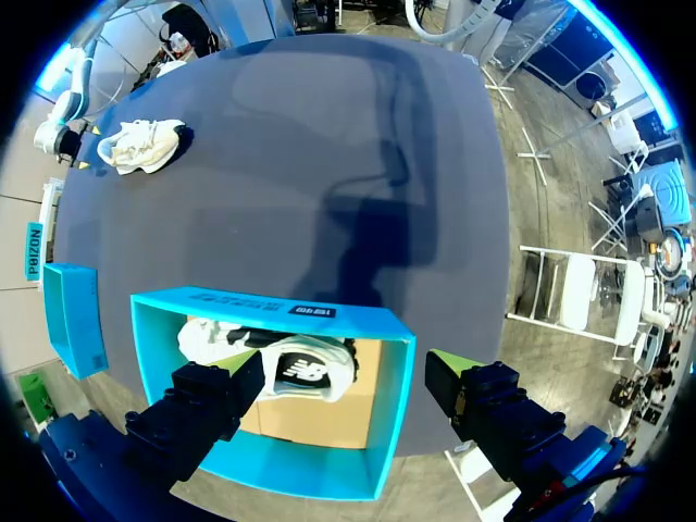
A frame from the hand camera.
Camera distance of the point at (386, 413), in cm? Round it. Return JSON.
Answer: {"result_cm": 26}
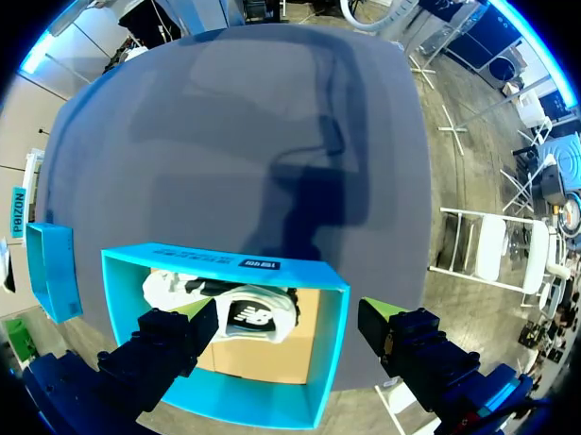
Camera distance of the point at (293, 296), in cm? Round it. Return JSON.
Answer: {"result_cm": 32}
